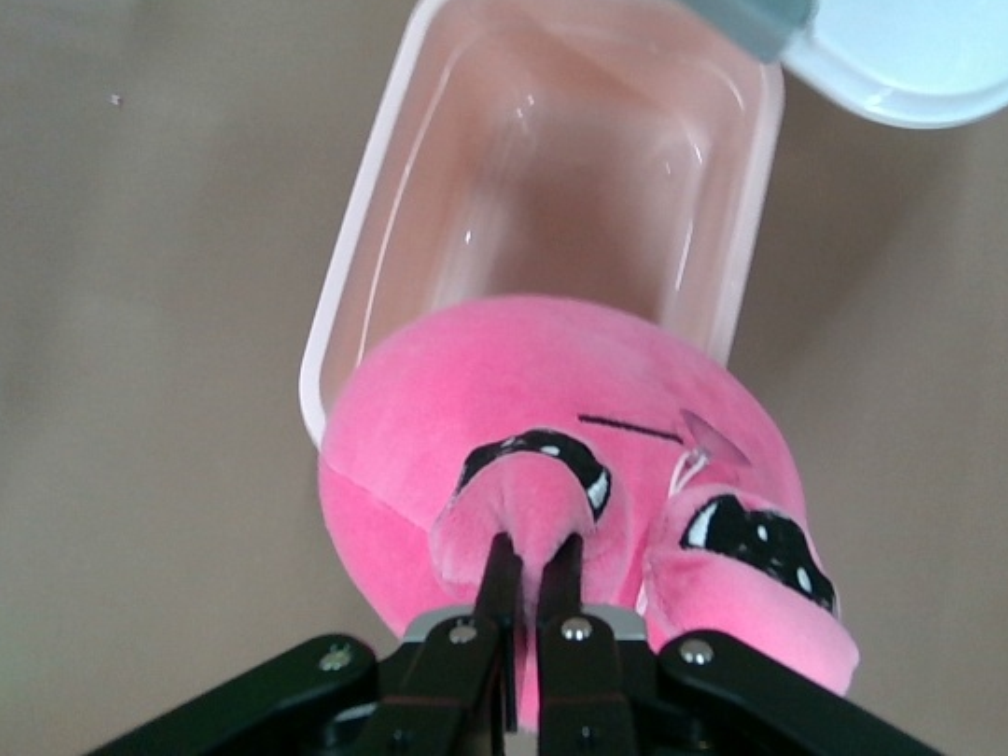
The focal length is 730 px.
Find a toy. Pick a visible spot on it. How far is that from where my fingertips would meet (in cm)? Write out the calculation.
Where the fingertips would meet: pixel (537, 574), depth ≈ 16.4 cm
Toy: pixel (516, 452), depth ≈ 17.1 cm
Forward = object depth - fingertip depth = 17.1 - 16.4 = 0.7 cm
Right of the fingertips ≈ -0.6 cm
Down from the fingertips ≈ -2.6 cm
Total distance = √(forward² + right² + down²) = √(0.7² + (-0.6)² + (-2.6)²) = 2.8 cm
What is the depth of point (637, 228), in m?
0.561
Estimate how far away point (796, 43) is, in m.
0.329
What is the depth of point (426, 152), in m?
0.487
